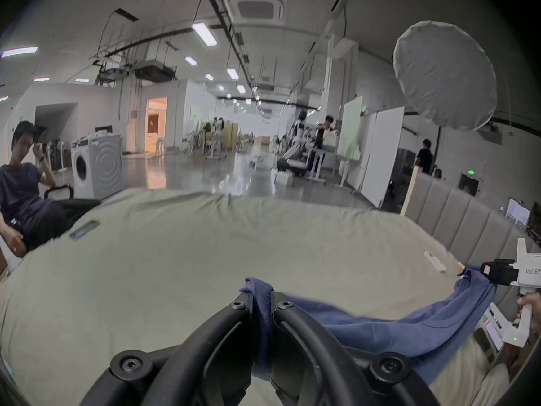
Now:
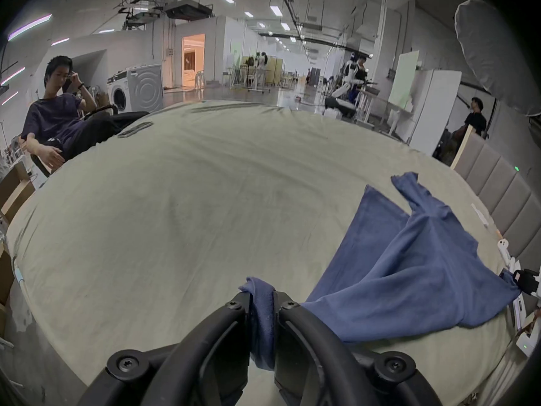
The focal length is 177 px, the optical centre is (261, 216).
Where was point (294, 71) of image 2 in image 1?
[250, 132]
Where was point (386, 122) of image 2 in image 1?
[337, 173]
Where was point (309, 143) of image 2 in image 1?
[234, 253]
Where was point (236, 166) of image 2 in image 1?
[158, 299]
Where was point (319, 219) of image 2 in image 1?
hidden
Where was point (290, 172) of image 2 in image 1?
[204, 303]
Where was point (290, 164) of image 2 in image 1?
[207, 292]
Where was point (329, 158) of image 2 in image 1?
[249, 273]
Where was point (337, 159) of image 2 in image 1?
[259, 271]
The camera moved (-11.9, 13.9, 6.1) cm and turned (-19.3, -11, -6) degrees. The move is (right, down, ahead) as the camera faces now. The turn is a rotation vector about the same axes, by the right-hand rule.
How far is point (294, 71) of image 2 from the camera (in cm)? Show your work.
Same point in image 1: (250, 132)
Lens distortion: too large to triangulate
Depth ≈ 477.8 cm
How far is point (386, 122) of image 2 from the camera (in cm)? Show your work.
Same point in image 1: (337, 173)
Lens distortion: too large to triangulate
Depth ≈ 368.7 cm
